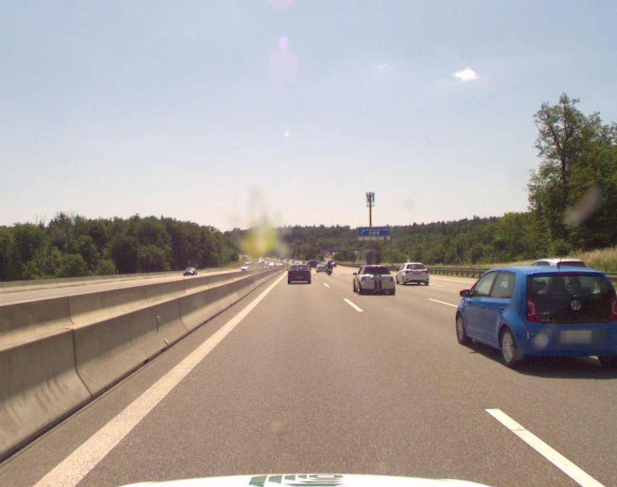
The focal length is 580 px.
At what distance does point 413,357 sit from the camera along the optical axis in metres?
9.15

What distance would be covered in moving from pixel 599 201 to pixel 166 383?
67634 mm

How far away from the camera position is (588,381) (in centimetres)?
732

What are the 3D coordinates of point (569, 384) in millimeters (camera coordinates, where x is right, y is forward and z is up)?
(3196, 7166, -1720)

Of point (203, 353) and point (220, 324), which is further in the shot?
point (220, 324)

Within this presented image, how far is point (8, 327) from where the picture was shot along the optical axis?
927cm

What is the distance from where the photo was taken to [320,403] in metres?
6.20

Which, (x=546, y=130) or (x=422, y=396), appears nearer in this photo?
(x=422, y=396)

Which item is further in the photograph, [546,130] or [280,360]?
[546,130]

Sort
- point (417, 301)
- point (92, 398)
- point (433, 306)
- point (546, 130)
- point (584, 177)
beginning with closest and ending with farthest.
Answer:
point (92, 398) < point (433, 306) < point (417, 301) < point (584, 177) < point (546, 130)

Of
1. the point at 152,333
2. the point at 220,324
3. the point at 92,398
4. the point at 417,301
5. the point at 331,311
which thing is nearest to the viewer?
the point at 92,398

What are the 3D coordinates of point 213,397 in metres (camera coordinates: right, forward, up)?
(-1.11, 6.53, -1.75)

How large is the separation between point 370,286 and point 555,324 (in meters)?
18.5

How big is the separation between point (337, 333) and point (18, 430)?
8.16m

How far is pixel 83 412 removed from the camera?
19.1ft

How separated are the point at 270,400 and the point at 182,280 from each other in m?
17.6

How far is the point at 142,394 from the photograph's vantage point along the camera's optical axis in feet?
21.9

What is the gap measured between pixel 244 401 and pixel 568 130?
82.9 meters

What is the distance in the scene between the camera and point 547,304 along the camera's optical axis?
718 cm

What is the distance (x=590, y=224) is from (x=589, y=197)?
11.4 feet

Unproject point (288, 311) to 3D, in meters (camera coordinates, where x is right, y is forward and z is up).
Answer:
(-0.69, 18.27, -2.16)

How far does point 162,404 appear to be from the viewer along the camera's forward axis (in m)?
6.14

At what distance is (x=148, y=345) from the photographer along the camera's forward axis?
30.0 feet
